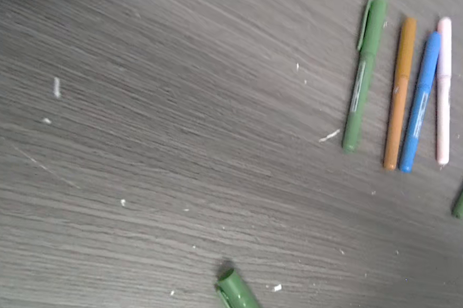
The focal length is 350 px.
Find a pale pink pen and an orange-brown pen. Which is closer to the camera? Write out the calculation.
Pale pink pen: pixel (445, 20), depth ≈ 36.4 cm
Orange-brown pen: pixel (403, 66), depth ≈ 32.5 cm
Depths: 32.5 < 36.4
Closer to the camera: orange-brown pen
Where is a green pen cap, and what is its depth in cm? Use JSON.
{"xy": [234, 291], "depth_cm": 22.0}
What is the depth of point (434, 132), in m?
0.351
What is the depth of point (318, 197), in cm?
27.2
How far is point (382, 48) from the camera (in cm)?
32.6
